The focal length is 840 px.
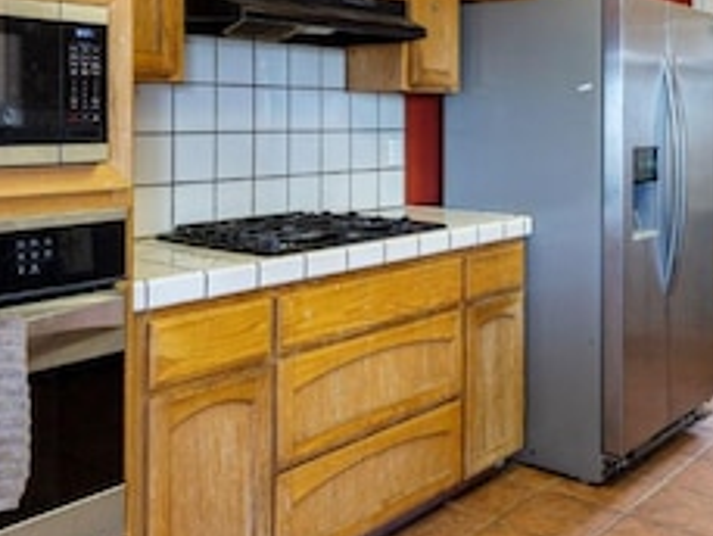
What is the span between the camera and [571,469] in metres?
3.06

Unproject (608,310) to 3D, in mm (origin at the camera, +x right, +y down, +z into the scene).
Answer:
(883, 133, 2901)

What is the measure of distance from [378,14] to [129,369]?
135cm

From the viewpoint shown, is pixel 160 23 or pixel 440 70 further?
pixel 440 70

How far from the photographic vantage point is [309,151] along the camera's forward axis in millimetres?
3057

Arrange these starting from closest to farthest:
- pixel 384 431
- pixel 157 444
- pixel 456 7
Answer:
pixel 157 444 → pixel 384 431 → pixel 456 7

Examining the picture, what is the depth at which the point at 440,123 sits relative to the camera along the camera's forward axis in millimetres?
3459

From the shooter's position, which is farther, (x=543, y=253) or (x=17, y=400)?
(x=543, y=253)

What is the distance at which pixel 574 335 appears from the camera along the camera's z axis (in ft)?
9.80

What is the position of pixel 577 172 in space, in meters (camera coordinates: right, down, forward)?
(0.78, -0.34, 2.88)

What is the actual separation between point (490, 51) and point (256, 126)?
3.03 ft

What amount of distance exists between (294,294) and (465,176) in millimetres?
1232

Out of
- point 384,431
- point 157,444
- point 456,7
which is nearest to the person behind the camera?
point 157,444

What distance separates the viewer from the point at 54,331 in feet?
5.68

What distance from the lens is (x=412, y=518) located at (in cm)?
282

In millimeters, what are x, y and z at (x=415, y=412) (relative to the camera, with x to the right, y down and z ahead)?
(196, 422, 2665)

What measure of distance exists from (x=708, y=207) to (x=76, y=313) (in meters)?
2.56

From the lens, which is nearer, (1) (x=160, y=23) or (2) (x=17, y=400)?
(2) (x=17, y=400)

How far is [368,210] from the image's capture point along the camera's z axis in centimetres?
327

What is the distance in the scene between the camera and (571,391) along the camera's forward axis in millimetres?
3021

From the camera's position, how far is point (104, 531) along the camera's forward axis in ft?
6.26

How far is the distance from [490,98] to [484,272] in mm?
699

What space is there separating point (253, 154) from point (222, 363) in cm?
96
